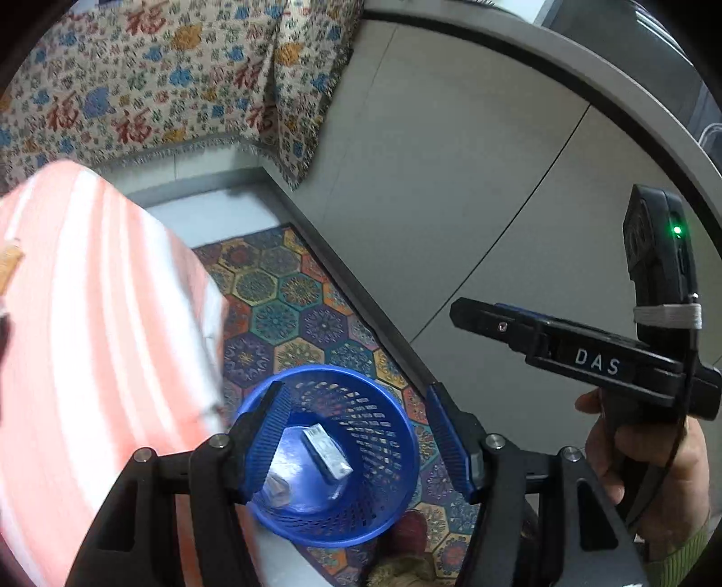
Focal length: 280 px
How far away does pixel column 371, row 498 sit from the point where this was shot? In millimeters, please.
Close to 389 mm.
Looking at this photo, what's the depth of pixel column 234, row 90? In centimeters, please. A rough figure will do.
Looks like 64 cm.
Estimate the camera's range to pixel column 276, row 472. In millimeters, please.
That's 458 mm.
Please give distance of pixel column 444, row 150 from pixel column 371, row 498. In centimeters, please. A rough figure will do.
They're about 62 cm apart.
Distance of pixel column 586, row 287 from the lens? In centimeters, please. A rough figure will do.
31 cm, roughly.
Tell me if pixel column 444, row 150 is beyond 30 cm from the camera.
yes
